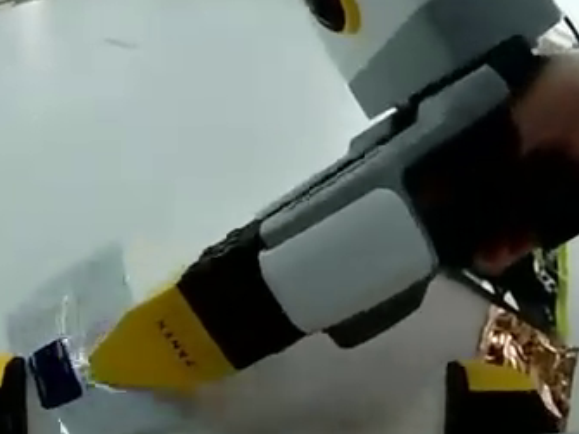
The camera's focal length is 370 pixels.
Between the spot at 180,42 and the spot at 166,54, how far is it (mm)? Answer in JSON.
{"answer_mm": 51}

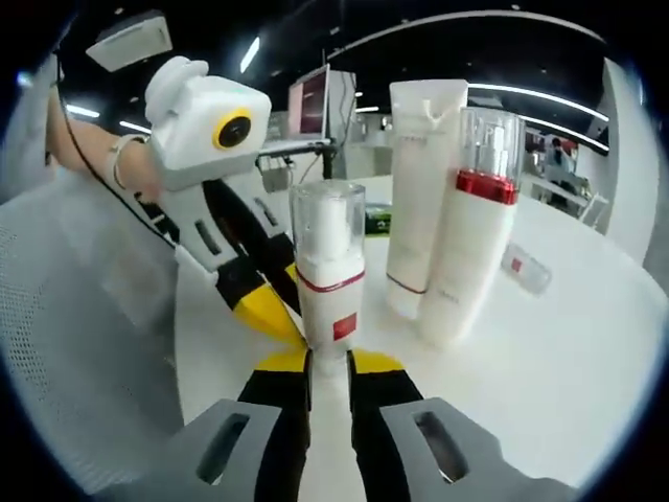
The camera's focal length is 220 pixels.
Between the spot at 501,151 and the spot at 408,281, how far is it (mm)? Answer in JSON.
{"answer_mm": 117}

